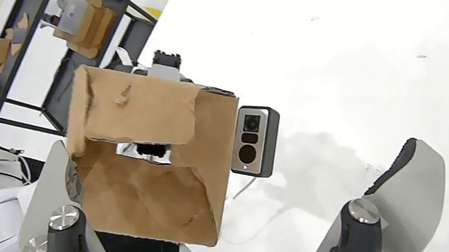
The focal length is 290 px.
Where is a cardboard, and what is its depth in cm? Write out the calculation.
Pixel: (130, 196)
Edges: (67, 144), (230, 169)
Span in the image = sqrt((230 - 67)^2 + (169 - 144)^2) = 165 px
Physical span: about 7.7 cm
Depth = focal length * physical span / span in the image = 290 * 7.7 / 165 = 13.5 cm
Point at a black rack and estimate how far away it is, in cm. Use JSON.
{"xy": [31, 1], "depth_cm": 131.8}
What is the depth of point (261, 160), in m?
0.267
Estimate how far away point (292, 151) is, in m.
0.462
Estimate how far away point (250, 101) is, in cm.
53.1
